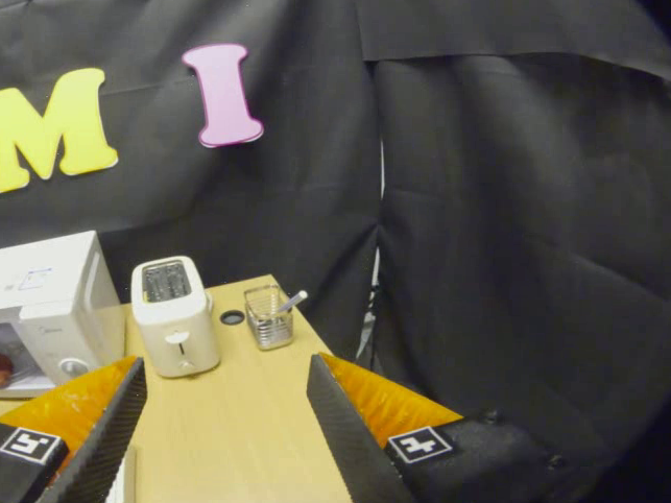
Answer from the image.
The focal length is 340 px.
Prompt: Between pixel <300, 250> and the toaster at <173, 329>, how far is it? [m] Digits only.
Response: 0.588

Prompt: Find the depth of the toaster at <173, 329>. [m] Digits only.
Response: 0.462

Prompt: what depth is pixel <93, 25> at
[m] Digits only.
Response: 0.481

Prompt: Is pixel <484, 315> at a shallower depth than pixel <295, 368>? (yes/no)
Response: no

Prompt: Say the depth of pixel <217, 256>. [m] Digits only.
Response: 0.886

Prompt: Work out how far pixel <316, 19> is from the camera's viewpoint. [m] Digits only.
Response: 0.768

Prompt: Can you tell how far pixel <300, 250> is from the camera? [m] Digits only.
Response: 1.016

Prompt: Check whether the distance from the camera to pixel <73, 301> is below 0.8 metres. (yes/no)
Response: yes

